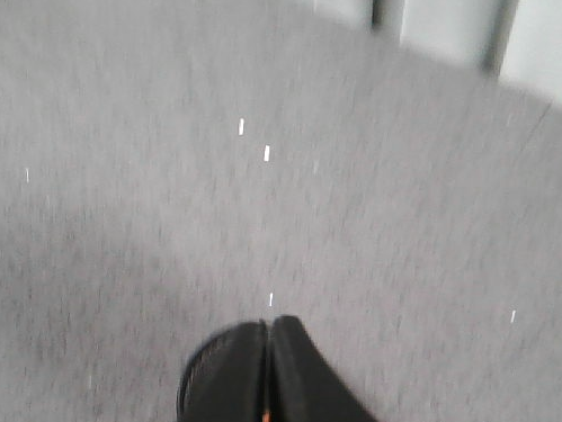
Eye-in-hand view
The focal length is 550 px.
spatial distance the surface at (x=124, y=191) to the surface at (x=552, y=322): 39cm
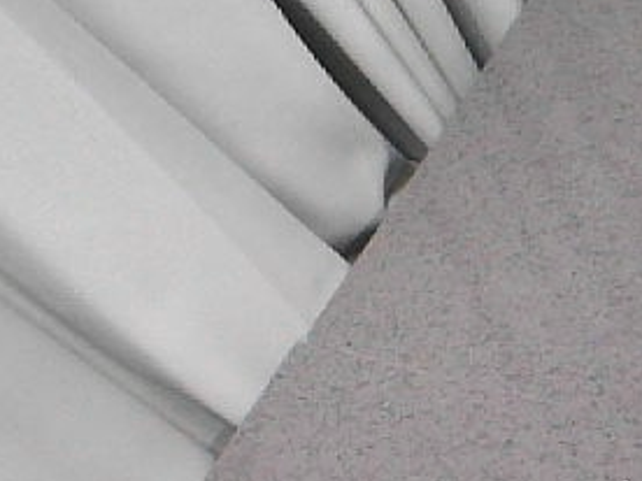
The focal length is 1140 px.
spatial distance the surface at (x=8, y=45) to the surface at (x=280, y=49): 19cm
